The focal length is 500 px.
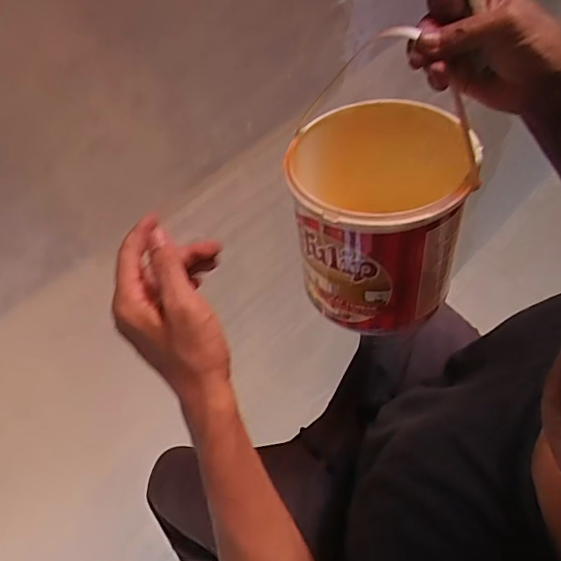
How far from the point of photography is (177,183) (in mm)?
726

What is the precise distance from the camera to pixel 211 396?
343 millimetres

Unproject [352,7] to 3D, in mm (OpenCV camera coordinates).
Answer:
(122, -464, 848)

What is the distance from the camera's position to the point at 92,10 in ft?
2.00

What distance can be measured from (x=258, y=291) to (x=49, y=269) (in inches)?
23.39

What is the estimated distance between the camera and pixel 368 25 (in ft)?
2.95

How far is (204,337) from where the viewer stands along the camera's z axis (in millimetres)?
338

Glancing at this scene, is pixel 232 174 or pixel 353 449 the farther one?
pixel 232 174

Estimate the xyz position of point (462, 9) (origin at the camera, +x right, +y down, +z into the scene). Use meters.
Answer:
(0.138, -0.205, 0.376)

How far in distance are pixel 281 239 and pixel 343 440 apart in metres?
0.56

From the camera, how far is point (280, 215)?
1.05 meters

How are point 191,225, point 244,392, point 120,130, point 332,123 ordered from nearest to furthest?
point 332,123
point 120,130
point 191,225
point 244,392

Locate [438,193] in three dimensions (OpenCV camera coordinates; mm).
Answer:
(189, -105, 597)

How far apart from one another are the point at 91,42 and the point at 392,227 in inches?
17.34

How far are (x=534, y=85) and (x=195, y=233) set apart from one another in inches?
23.92

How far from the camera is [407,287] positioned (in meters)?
0.50

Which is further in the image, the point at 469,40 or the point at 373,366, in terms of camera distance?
the point at 373,366

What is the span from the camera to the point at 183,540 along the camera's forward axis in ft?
2.33

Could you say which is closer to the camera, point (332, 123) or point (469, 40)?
point (469, 40)

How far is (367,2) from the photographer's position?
0.85 metres

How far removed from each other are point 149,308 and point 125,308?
0.057ft

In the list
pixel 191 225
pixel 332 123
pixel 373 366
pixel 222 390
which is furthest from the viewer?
pixel 191 225

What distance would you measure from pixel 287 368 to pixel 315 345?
11.7 centimetres
